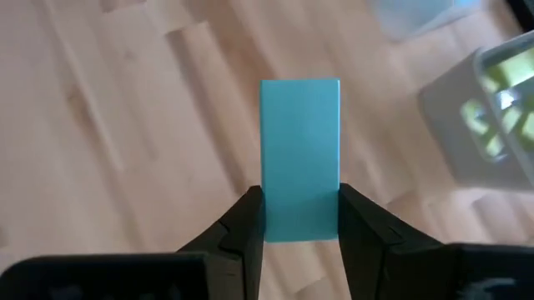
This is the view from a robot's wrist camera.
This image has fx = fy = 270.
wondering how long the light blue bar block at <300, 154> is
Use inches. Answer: Around 2.3 inches long.
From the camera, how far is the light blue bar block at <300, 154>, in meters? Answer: Around 0.096 meters.
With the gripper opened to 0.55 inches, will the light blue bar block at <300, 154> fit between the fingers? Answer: No.
